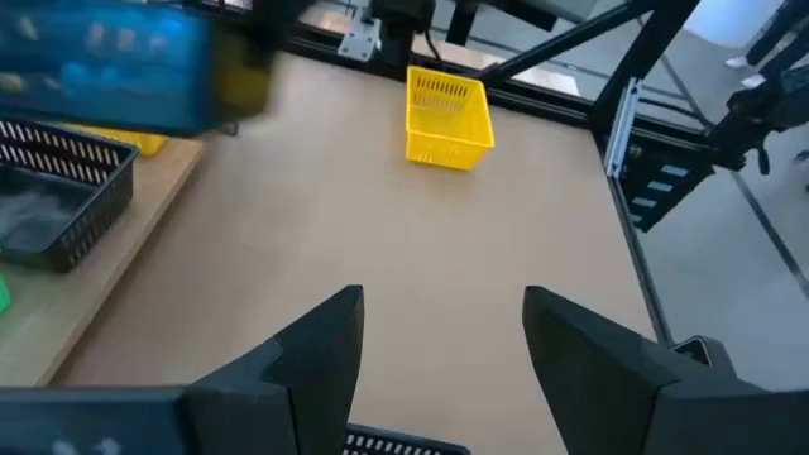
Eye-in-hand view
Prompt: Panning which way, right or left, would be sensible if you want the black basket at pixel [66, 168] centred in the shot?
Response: left

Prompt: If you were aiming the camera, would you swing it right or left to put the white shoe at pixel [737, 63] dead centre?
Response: right

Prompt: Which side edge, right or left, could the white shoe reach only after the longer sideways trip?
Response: left

